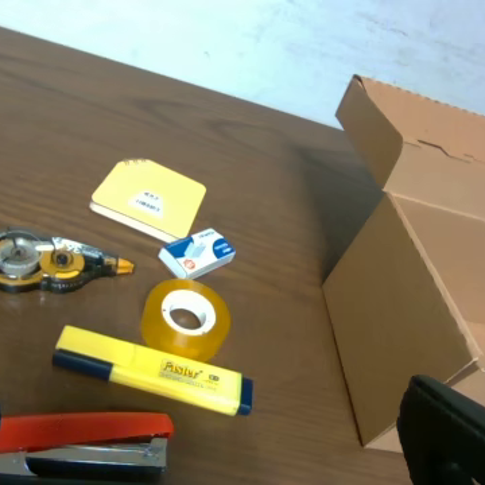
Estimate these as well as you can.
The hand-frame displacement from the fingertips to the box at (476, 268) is 22.2 centimetres to the right, 9.7 centimetres down and 23.0 centimetres forward.
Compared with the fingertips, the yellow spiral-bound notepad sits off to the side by 4.1 centimetres to the left.
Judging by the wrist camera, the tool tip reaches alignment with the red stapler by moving down.
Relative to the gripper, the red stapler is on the left.
